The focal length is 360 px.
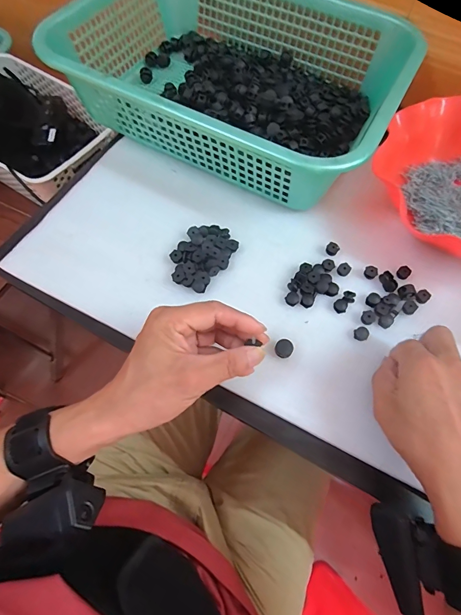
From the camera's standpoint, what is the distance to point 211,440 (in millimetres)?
567

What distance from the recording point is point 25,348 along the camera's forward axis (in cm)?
105.3

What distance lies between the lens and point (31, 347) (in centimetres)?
106.6

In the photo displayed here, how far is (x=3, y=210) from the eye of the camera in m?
0.696

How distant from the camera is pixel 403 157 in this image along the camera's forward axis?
0.434 metres

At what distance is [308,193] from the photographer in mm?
380

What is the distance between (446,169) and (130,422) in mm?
458

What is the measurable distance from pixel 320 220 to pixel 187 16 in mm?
392

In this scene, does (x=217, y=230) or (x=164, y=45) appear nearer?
(x=217, y=230)

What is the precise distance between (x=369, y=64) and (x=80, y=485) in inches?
22.84

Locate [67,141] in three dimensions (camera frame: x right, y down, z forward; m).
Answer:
(-0.300, -0.307, 0.669)

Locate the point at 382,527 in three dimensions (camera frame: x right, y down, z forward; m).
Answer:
(0.117, 0.169, 0.275)

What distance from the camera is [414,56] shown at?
39.6 centimetres

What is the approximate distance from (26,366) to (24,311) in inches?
9.45

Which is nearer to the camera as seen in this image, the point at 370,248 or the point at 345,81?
the point at 370,248

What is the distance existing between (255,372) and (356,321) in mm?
118

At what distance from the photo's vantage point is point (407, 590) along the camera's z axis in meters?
0.258

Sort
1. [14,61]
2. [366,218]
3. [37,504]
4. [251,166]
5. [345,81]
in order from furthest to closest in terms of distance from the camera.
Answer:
[14,61]
[345,81]
[366,218]
[251,166]
[37,504]

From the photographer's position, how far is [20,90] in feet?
2.104

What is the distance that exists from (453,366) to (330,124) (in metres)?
0.327

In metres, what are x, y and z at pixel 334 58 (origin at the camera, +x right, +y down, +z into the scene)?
(0.145, -0.345, 0.487)

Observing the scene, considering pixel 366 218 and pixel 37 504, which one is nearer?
pixel 37 504

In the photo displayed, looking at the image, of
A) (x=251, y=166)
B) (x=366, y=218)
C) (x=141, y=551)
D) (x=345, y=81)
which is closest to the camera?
(x=141, y=551)
